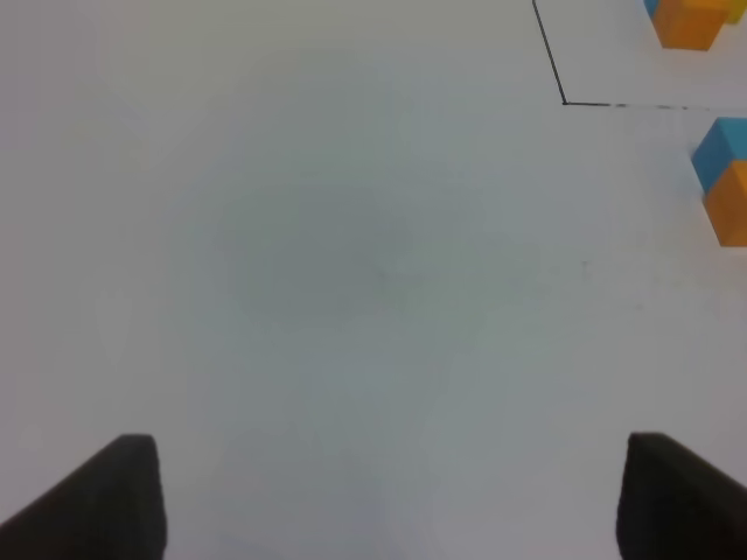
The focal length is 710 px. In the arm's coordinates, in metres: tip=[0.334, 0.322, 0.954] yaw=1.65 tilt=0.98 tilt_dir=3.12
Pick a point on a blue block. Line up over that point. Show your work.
Blue block: at (721, 149)
Where the gripper would land: below the image
Gap right in the image ≈ 0.258 m
Gap up in the image ≈ 0.290 m
Image right, in the arm's axes = (cos(yaw), sin(yaw)) = (cos(1.65), sin(1.65)) = (-0.079, 0.997)
Image up, in the arm's axes = (-sin(yaw), cos(yaw)) = (-0.997, -0.079)
Move = gap right × image right + gap up × image up = 0.258 × (-0.079, 0.997) + 0.290 × (-0.997, -0.079) = (-0.310, 0.234) m
Target = tip + move = (0.334, 0.322) + (-0.310, 0.234) = (0.024, 0.556) m
Distance to move = √((-0.310)² + 0.234²) = 0.388 m
Lined up already (within 0.02 m)? 0.388 ≥ 0.02, so no
